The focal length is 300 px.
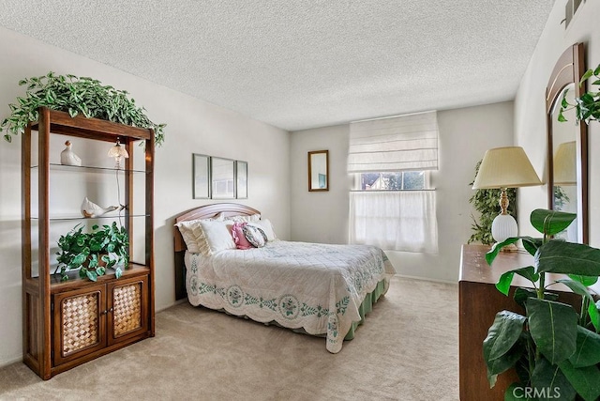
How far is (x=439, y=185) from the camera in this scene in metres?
4.53

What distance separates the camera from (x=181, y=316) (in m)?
3.23

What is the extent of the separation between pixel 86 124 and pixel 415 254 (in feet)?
14.6

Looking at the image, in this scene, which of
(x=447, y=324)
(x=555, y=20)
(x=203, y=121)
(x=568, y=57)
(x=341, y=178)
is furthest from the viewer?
(x=341, y=178)

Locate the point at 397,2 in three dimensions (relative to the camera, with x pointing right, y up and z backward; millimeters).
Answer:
(665, 1343, -2018)

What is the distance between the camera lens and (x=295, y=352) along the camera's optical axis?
8.09ft

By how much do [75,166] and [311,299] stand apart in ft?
7.74

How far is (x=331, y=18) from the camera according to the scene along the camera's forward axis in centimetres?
218

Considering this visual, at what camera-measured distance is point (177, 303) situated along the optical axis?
3605 millimetres

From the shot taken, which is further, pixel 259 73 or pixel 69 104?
pixel 259 73

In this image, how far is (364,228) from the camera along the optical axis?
504 cm

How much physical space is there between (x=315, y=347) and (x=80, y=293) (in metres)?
1.91

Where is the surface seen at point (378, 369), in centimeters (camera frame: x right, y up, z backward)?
(58, -125, -221)

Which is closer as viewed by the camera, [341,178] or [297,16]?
[297,16]

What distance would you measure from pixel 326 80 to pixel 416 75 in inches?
38.3

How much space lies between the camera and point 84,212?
2512mm

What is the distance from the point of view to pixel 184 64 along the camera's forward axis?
2.91 metres

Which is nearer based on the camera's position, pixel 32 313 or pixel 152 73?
pixel 32 313

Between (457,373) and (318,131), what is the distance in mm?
4292

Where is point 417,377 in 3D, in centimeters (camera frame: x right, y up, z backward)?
(84, -125, -211)

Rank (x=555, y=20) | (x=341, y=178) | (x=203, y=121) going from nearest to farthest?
(x=555, y=20) < (x=203, y=121) < (x=341, y=178)

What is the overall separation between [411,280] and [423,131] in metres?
2.31

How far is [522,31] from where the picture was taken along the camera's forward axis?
7.87 ft
